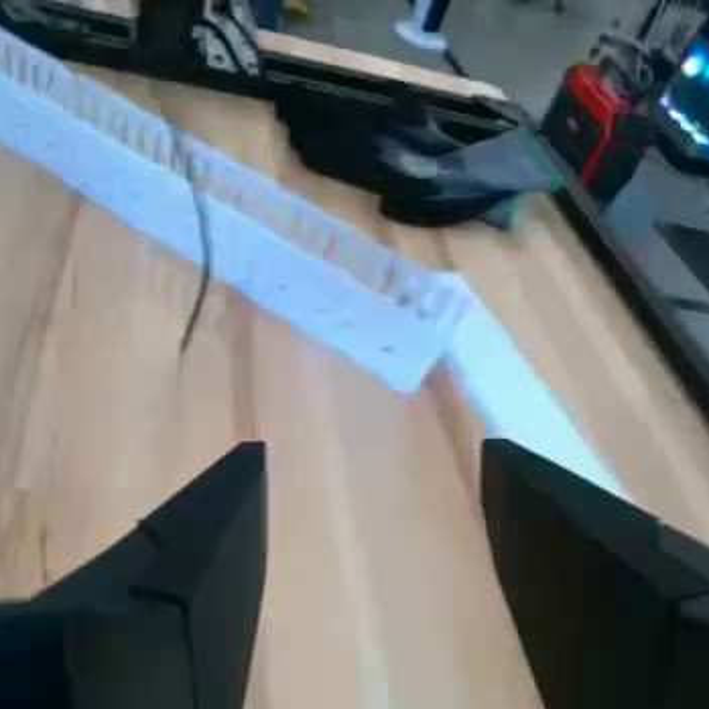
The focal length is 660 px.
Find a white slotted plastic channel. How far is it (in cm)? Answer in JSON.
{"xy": [366, 301], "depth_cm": 35.7}
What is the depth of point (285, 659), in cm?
25.2
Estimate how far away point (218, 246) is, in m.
0.390
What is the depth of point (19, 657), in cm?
3.4
